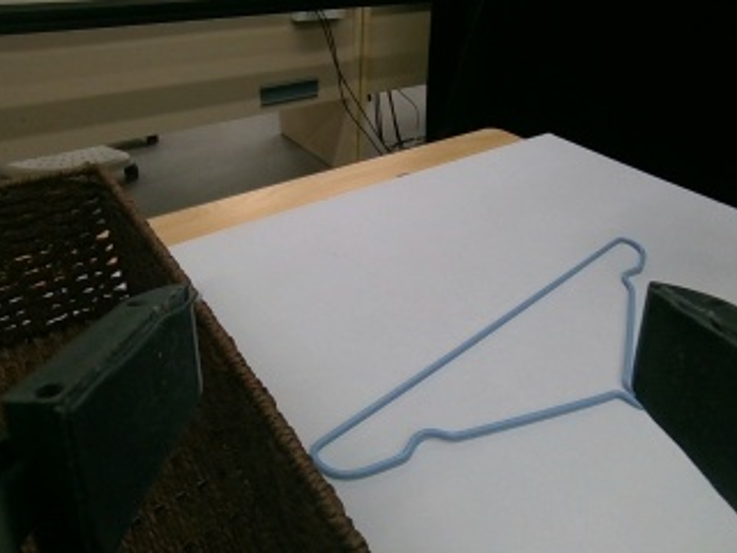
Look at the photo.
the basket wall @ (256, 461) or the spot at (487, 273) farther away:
The spot at (487, 273).
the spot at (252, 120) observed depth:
90.6 in.
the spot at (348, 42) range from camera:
62.8 in.
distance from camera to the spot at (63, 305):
14.2 in.
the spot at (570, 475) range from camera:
11.7 in.
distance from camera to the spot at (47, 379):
2.5 in.
